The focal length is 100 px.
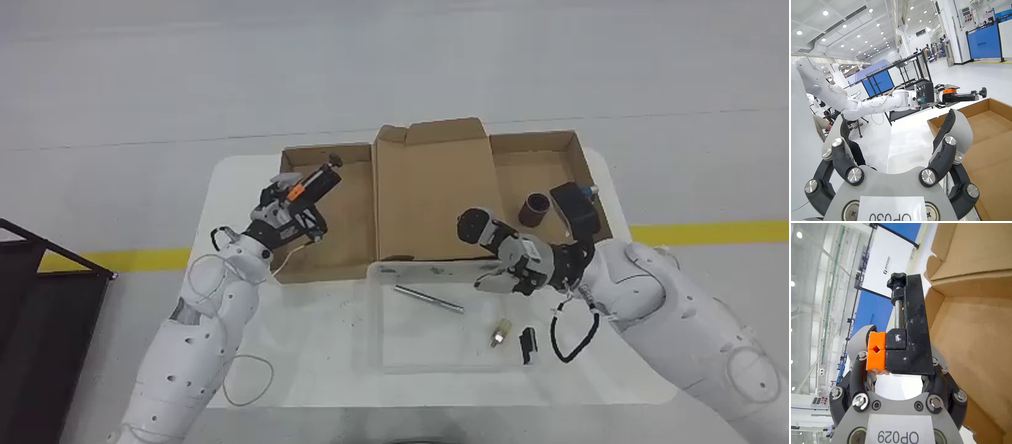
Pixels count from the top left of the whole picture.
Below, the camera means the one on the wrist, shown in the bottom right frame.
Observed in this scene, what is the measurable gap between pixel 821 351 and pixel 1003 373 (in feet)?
19.873

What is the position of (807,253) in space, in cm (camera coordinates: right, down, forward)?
(-324.5, -279.8, 300.2)

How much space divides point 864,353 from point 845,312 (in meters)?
4.990

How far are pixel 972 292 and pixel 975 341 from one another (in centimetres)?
11.0

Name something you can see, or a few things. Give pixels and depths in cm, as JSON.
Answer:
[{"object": "box wall", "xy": [977, 348], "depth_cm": 20.9}, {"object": "clamp", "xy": [910, 323], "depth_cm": 8.5}]

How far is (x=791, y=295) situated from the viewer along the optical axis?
10.405ft

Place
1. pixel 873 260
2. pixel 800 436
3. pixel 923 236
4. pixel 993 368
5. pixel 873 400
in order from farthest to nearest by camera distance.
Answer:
pixel 800 436 → pixel 923 236 → pixel 873 260 → pixel 993 368 → pixel 873 400

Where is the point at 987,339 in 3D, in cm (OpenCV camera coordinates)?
(16.8, 1.2, 19.7)

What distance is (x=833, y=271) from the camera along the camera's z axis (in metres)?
3.926

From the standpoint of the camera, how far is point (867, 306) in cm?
247.2

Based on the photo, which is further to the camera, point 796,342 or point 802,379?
point 802,379

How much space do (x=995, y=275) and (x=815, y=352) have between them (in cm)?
639.2

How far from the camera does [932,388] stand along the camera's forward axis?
0.230ft

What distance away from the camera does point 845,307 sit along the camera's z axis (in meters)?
4.294

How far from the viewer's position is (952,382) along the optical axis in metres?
0.080

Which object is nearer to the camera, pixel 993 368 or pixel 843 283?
pixel 993 368

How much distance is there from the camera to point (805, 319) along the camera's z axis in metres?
3.869

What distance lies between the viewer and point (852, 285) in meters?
4.113
